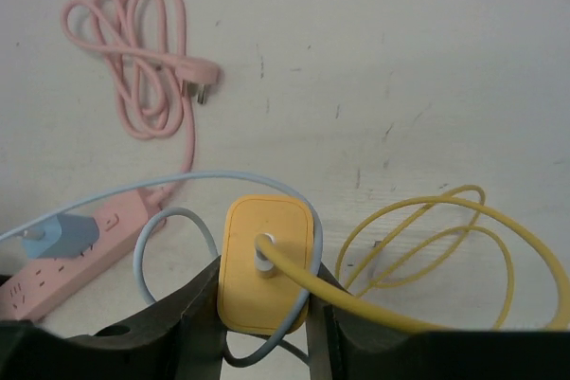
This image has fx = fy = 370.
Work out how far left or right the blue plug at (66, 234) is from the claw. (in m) left: 0.178 m
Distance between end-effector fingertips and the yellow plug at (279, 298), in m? 0.042 m
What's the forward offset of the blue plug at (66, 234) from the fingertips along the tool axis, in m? 0.106 m
